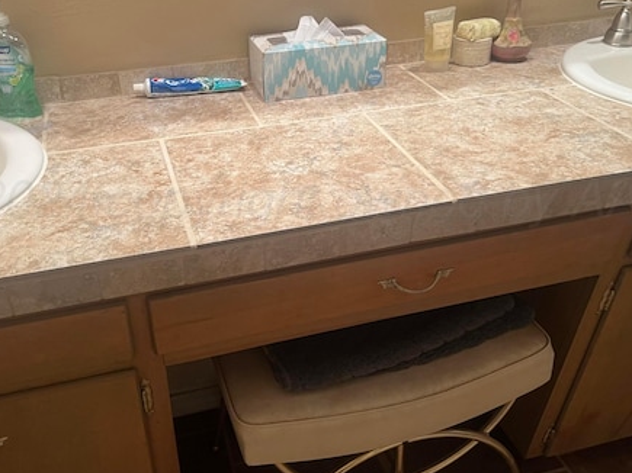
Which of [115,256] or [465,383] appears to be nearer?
[115,256]

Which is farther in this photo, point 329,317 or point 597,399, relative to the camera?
point 597,399

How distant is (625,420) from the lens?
127cm

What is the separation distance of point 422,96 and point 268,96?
27cm

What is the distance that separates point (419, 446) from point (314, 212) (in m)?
0.86

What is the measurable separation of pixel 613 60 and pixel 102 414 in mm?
1115

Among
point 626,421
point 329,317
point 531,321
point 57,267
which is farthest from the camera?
point 626,421

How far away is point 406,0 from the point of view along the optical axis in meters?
1.15

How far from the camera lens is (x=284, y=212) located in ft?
2.44

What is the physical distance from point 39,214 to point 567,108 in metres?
0.82

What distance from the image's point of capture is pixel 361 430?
907 mm

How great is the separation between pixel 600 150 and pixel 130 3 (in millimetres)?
771

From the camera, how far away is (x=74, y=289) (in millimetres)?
672

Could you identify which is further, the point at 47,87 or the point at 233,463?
the point at 233,463

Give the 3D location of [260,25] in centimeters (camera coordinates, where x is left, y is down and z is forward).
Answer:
(10, -38, 109)

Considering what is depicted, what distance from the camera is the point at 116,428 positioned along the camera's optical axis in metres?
0.83

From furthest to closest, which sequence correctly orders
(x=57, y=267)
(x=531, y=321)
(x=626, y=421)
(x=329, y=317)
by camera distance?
(x=626, y=421) → (x=531, y=321) → (x=329, y=317) → (x=57, y=267)

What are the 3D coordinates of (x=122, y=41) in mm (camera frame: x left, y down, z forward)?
(331, -334, 1039)

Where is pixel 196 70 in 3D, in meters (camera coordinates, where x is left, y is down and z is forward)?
(0.22, -0.30, 1.10)

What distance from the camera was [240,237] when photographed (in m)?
0.70

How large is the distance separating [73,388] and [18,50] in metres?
0.53

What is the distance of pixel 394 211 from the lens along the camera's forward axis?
75 cm

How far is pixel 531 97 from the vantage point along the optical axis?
3.46ft
